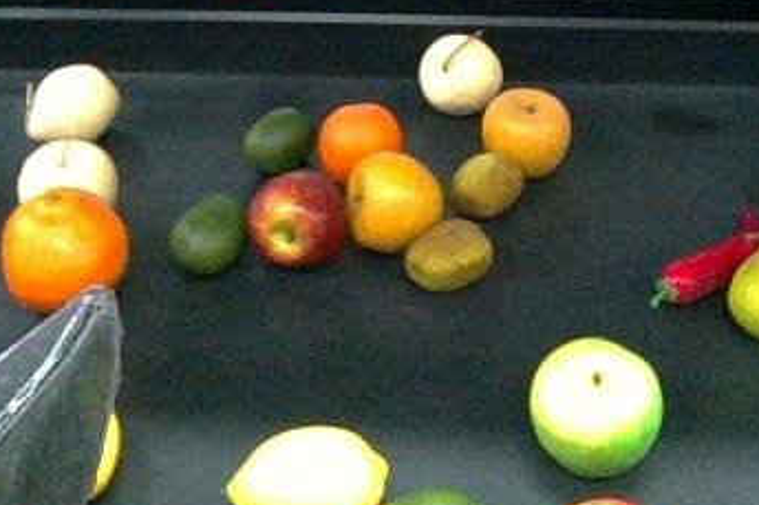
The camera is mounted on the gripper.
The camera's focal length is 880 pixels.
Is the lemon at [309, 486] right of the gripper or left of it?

left

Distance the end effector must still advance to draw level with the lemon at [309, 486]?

about 0.255 m

